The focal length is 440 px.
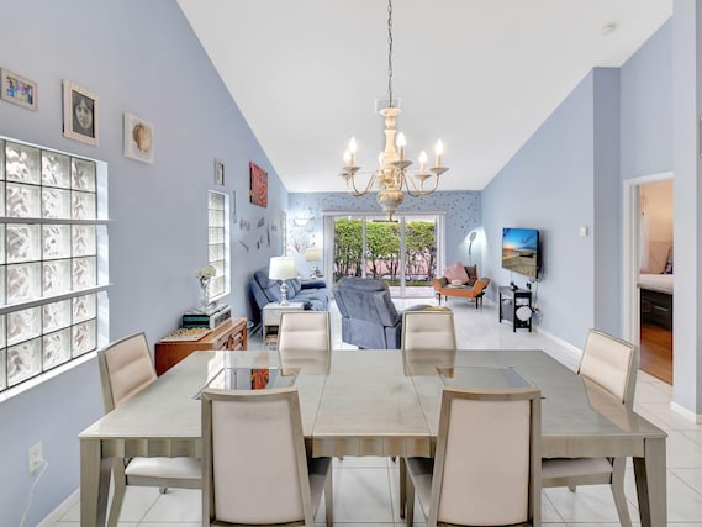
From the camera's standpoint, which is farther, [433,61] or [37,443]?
[433,61]

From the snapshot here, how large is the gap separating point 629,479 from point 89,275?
3.22 m

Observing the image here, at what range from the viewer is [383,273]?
947cm

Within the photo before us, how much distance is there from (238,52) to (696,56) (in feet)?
12.3

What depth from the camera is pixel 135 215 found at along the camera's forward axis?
2.91 metres

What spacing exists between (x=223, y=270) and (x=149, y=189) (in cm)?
195

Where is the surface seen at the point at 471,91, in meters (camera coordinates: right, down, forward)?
(1.40, -1.98, 5.00)

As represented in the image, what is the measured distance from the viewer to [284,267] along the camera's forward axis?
16.6ft

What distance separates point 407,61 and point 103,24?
2.84m

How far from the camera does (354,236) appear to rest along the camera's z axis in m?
9.43

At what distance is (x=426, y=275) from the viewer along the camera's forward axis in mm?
9466

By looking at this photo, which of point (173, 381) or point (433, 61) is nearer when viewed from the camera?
point (173, 381)

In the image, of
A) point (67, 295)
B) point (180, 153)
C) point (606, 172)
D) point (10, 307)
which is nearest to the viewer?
point (10, 307)

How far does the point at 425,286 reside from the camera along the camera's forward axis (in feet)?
31.1

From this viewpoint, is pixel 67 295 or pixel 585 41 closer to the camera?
pixel 67 295

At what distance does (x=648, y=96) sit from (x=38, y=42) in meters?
4.64

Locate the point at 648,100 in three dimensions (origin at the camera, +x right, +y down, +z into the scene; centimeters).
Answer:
(277, -151, 397)

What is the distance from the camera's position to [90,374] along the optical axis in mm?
2453

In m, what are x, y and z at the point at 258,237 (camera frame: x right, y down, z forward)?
(-1.34, -0.38, 6.38)

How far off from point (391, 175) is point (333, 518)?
77.5 inches

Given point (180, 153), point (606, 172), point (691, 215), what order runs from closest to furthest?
point (691, 215) < point (180, 153) < point (606, 172)

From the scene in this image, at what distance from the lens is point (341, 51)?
4.25 meters

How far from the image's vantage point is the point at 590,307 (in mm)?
4516
